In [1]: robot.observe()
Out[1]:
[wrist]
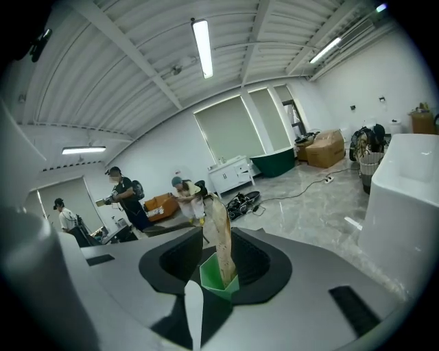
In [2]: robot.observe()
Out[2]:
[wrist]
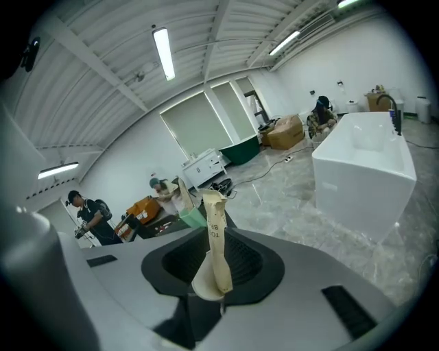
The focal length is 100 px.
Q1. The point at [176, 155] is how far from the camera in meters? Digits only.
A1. 2.95

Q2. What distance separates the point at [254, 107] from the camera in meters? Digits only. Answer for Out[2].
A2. 3.39

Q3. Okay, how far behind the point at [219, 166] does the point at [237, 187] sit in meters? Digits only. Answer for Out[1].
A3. 0.42

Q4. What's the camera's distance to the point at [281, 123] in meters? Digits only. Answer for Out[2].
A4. 2.31

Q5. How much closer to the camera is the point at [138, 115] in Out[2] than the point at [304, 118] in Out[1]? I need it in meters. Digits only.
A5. 0.47

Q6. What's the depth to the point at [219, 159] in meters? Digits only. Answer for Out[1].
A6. 2.87

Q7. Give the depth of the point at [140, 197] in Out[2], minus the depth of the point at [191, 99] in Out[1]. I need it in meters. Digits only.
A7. 0.41

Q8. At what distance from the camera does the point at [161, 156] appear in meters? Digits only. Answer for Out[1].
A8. 2.91

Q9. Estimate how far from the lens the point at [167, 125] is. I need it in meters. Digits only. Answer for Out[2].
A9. 2.73

